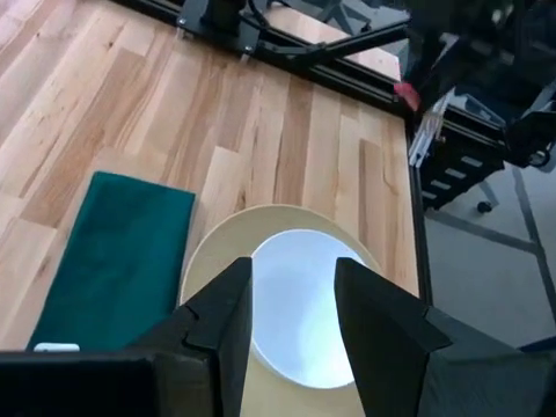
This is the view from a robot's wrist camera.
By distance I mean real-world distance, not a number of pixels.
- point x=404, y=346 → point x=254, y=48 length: 61.3 cm.
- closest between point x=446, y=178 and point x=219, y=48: Point x=219, y=48.
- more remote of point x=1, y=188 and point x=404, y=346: Point x=1, y=188.
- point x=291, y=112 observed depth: 59.7 cm.
